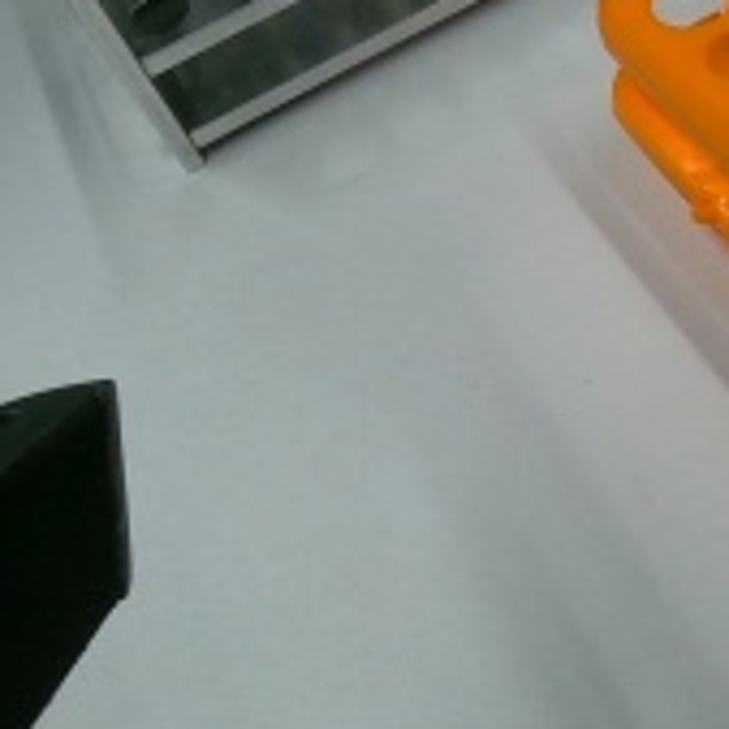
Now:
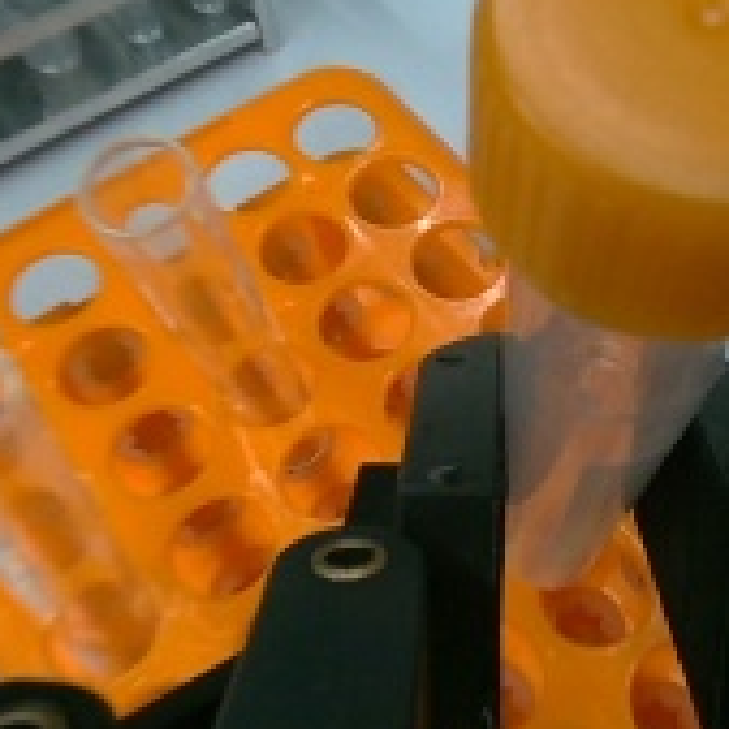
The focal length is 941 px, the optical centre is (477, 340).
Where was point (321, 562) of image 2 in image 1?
on the gripper
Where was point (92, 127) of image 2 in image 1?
out of view
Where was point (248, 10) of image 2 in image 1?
out of view
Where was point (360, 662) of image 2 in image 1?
on the gripper
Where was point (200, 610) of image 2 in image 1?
out of view
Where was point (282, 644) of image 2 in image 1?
on the gripper
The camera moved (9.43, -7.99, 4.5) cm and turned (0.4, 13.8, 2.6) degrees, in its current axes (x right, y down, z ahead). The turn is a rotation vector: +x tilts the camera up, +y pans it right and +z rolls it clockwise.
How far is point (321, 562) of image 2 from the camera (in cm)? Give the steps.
Match in image 1: it moves with the camera, so can't triangulate
Estimated depth ≈ 7.0 cm
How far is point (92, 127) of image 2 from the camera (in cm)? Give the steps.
Match in image 1: out of view, so can't triangulate
Estimated depth ≈ 27.3 cm
